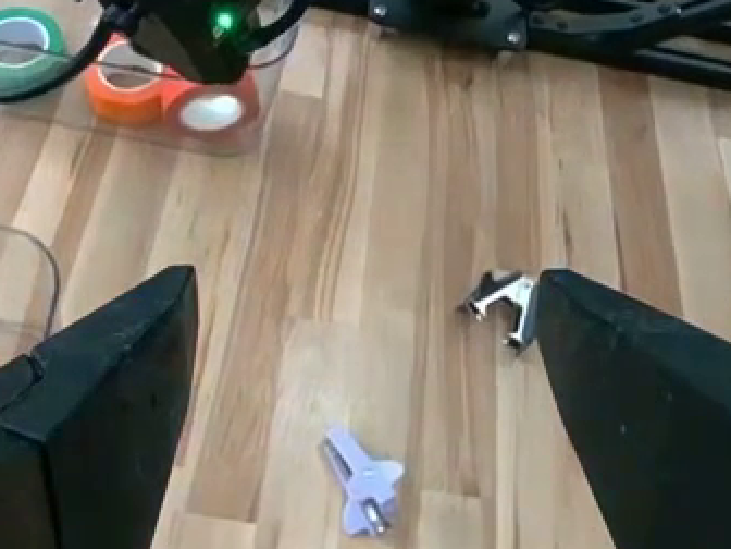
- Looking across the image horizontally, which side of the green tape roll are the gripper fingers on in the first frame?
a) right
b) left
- a
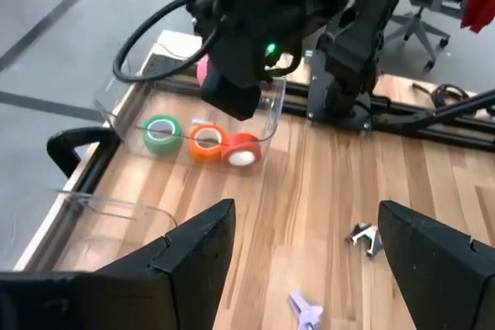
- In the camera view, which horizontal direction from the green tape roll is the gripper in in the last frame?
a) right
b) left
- a
